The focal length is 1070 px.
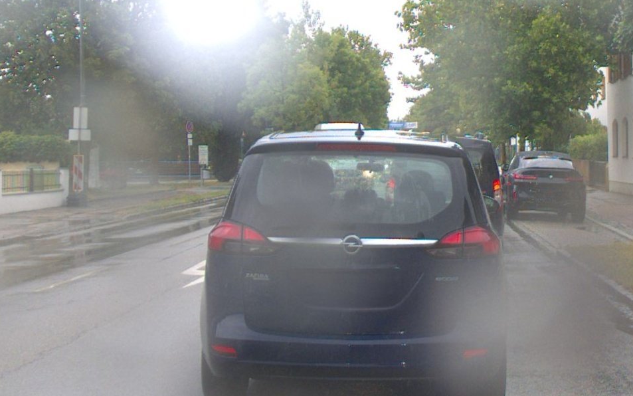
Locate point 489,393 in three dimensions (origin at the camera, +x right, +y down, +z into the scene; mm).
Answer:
(924, 1000, 5733)

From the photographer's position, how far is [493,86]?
4001 centimetres

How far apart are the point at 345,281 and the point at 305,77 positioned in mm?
51192

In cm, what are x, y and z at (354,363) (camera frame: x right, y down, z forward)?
(20, 82, 566)

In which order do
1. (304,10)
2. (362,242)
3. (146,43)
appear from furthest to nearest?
(304,10) > (146,43) > (362,242)

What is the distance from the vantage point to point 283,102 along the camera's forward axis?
58.9 m

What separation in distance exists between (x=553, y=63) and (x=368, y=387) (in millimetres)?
31816

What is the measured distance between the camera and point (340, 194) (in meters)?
5.79

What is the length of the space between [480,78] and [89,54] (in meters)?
14.2

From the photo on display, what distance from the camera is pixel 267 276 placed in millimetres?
5763

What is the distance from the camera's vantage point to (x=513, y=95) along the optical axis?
35876 millimetres

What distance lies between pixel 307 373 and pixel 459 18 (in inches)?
1348

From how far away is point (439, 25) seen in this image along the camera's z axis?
123 feet

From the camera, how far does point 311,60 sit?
63.5 meters

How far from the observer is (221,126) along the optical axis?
202 ft

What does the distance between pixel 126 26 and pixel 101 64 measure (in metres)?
1.78

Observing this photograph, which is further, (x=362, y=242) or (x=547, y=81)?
(x=547, y=81)

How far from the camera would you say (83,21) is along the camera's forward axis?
142ft

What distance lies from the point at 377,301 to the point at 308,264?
413mm

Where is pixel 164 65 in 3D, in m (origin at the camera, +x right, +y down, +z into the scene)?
(-5.82, -4.88, 42.16)

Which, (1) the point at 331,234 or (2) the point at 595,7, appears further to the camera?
(2) the point at 595,7

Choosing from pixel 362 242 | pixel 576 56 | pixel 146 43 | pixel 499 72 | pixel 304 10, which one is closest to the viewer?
pixel 362 242

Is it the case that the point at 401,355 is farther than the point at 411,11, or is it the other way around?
the point at 411,11
